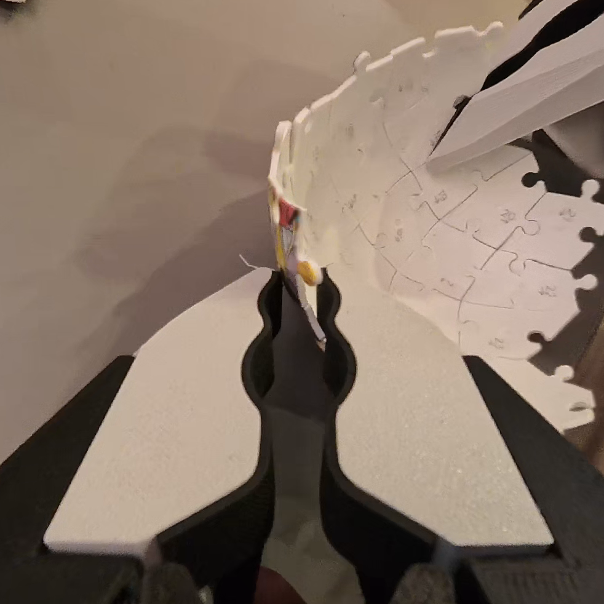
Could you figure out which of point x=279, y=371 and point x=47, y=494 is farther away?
Point x=279, y=371.
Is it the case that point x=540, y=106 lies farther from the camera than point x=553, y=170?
No.
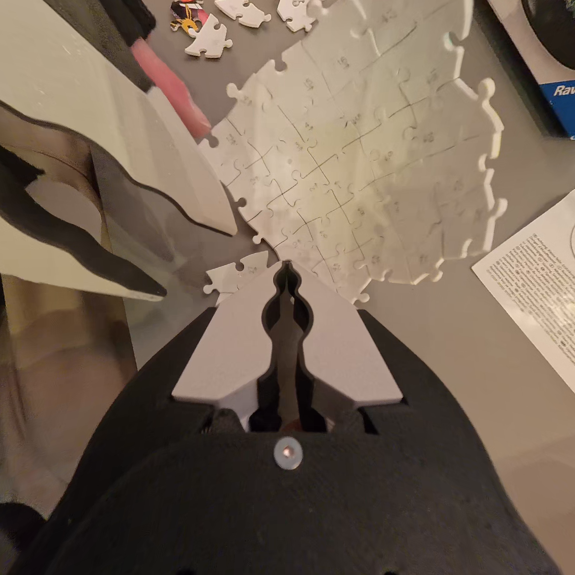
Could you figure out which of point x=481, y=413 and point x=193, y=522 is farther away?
Point x=481, y=413.
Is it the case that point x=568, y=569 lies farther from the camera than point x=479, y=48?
No.
